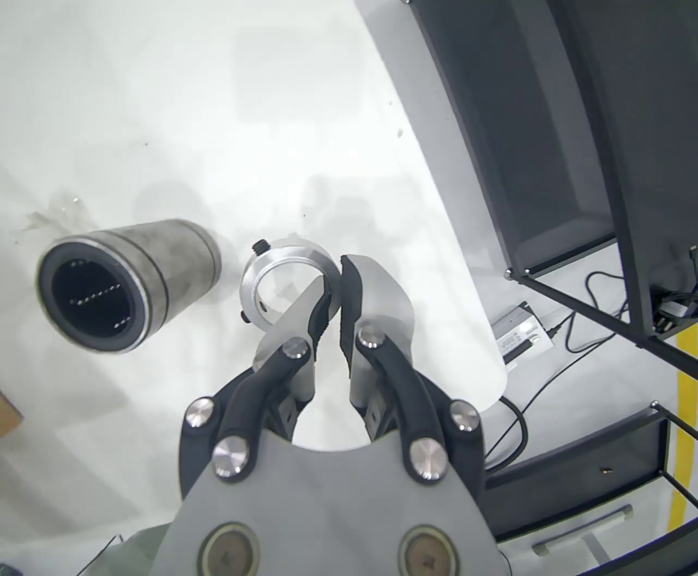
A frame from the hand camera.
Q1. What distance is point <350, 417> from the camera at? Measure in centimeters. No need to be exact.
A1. 20

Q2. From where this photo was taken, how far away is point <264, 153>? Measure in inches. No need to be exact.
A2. 6

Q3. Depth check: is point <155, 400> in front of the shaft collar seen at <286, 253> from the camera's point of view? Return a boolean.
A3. false

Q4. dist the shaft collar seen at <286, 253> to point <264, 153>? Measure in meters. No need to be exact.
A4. 0.06

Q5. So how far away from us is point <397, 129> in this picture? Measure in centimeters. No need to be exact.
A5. 14

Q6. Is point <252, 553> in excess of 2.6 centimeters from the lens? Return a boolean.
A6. true

